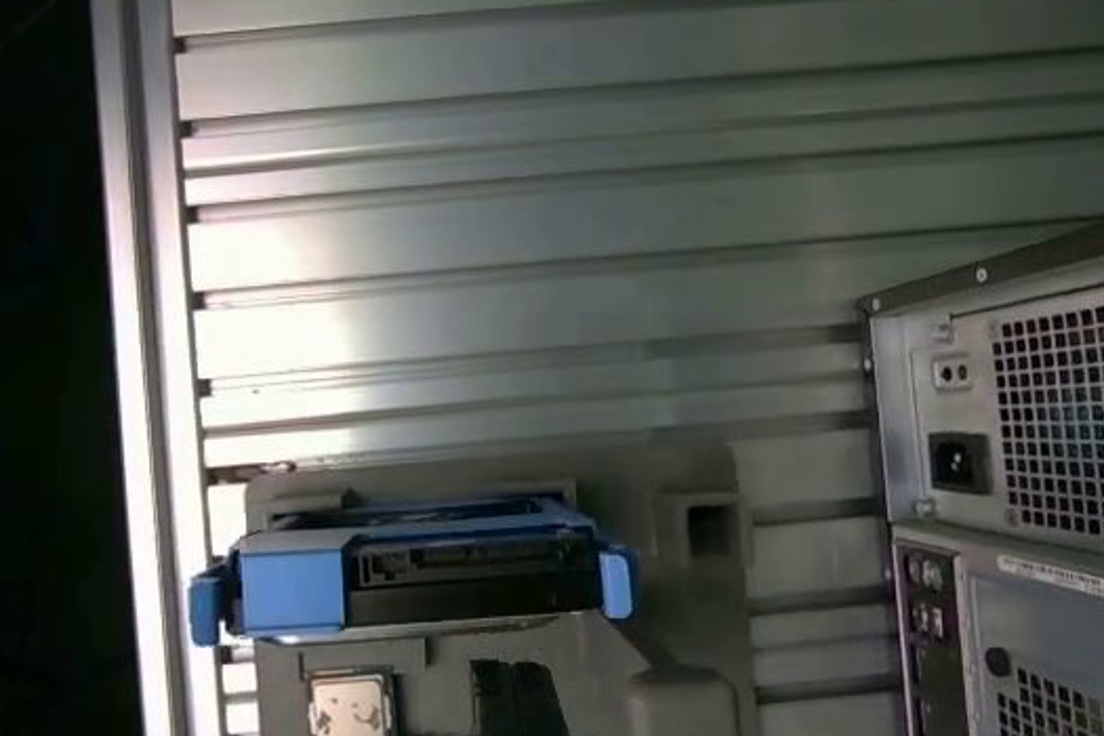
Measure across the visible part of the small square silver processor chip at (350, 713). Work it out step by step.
True size ~ 3.4 cm
Edge pixels: (310, 713), (392, 713)
Size in the image = 392 - 310 = 82 px
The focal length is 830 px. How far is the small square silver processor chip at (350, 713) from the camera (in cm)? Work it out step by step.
Depth = focal length * true size / size in the image = 830 * 3.4 / 82 = 34.4 cm
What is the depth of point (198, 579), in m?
0.212
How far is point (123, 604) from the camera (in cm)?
118.4
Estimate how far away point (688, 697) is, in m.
0.226
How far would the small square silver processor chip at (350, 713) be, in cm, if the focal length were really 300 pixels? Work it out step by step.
Depth = focal length * true size / size in the image = 300 * 3.4 / 82 = 12.4 cm
